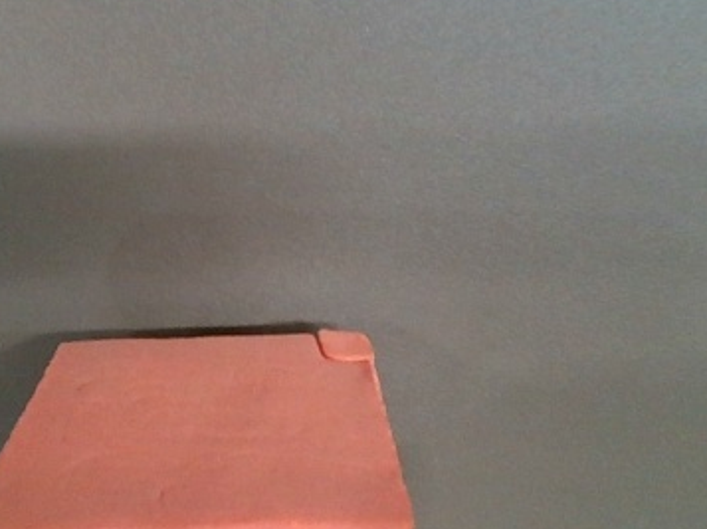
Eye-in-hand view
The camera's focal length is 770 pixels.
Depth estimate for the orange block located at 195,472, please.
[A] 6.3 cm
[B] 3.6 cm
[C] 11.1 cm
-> [C]
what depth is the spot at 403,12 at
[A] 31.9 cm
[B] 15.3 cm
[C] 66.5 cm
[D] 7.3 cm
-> [B]
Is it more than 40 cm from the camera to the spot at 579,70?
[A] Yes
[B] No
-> [B]
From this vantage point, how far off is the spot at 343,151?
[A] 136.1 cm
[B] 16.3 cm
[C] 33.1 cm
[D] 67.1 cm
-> [B]
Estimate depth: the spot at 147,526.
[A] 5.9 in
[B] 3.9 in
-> [B]
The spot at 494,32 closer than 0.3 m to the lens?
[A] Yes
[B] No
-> [A]
